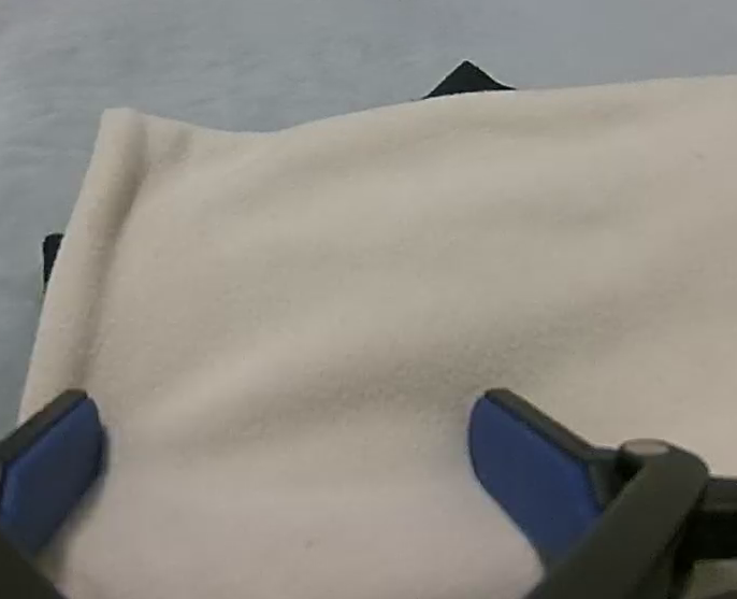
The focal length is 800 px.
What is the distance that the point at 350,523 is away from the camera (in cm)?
13.6

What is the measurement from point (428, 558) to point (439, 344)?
0.144 ft

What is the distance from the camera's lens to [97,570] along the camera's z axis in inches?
5.14

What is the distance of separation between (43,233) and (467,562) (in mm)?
149

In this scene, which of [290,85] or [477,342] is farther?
[290,85]

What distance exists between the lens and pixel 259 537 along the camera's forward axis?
13.4cm

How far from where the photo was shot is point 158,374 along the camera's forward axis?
0.16m

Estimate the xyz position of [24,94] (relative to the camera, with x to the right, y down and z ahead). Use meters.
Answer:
(-0.122, -0.072, 0.260)

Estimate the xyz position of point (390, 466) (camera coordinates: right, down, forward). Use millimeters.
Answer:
(4, 30, 144)

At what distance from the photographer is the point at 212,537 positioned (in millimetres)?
134

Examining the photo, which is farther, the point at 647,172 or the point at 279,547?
the point at 647,172

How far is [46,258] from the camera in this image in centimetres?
19.3

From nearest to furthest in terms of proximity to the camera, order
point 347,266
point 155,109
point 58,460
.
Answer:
point 58,460
point 347,266
point 155,109

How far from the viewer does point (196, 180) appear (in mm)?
193

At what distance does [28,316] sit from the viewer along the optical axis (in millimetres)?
192

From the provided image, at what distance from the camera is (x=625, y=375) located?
0.517 feet

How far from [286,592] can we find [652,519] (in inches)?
2.68

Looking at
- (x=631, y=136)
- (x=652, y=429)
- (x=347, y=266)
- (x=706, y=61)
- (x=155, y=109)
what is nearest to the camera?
(x=652, y=429)

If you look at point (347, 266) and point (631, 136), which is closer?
point (347, 266)

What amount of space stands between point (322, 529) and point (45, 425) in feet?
0.17

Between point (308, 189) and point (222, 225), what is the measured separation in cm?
2.3

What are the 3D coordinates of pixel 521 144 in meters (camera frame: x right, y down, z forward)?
(0.040, -0.039, 0.201)

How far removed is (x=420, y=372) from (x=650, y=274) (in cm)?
5.9
